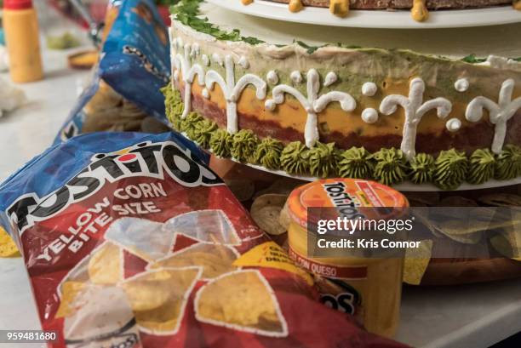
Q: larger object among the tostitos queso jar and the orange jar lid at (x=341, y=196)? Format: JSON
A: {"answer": "tostitos queso jar"}
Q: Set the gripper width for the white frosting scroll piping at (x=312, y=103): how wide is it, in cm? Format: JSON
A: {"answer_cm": 6.4}
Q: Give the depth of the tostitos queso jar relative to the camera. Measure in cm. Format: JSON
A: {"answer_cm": 71.1}
